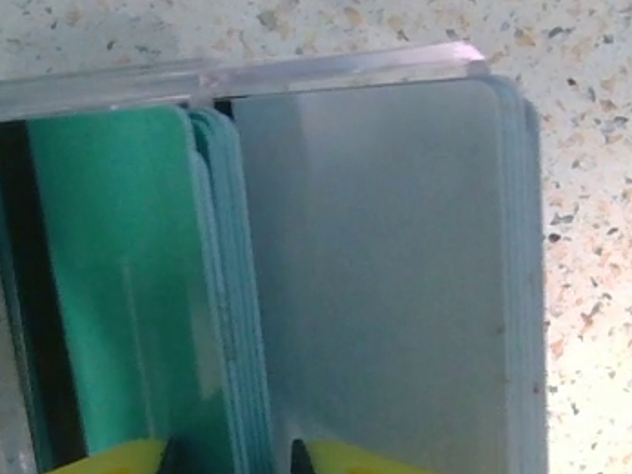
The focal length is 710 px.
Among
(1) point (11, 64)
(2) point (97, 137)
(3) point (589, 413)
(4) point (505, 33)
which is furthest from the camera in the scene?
(3) point (589, 413)

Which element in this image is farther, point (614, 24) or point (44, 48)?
point (614, 24)

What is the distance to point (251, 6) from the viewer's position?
0.139 m

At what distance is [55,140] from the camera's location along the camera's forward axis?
0.090m

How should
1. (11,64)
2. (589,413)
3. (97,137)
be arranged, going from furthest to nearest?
1. (589,413)
2. (11,64)
3. (97,137)

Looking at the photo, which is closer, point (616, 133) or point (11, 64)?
point (11, 64)

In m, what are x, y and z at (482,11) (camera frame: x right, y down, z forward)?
(0.035, -0.048, 0.154)

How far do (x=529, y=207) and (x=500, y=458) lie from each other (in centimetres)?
3.2

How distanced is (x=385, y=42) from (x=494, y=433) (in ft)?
0.285

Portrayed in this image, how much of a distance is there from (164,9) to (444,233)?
7.8 cm

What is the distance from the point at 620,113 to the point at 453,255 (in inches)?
4.01

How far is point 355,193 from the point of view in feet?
0.289

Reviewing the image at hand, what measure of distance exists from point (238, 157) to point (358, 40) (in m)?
0.072

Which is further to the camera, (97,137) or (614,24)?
(614,24)

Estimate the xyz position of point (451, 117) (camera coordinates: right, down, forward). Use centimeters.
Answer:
(1.5, -1.4, 8.3)

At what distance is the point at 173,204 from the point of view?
3.23 inches

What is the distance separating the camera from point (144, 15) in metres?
0.133

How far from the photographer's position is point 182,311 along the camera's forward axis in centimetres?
8.5

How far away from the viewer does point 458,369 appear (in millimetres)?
89

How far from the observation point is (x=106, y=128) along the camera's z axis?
3.32 inches

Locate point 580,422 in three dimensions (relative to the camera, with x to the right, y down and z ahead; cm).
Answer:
(6.4, 4.5, 18.5)

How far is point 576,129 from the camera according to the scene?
16.6 centimetres

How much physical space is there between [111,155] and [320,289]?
3.1cm
